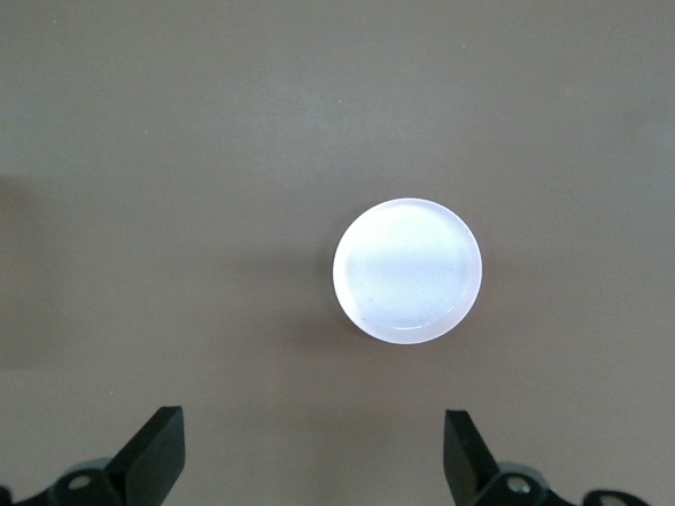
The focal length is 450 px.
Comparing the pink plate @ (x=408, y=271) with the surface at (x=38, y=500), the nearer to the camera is the surface at (x=38, y=500).
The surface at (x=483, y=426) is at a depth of 59.5 centimeters.
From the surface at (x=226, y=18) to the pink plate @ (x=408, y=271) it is 37.6 centimeters.
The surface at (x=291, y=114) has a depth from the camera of 54.5 centimeters.
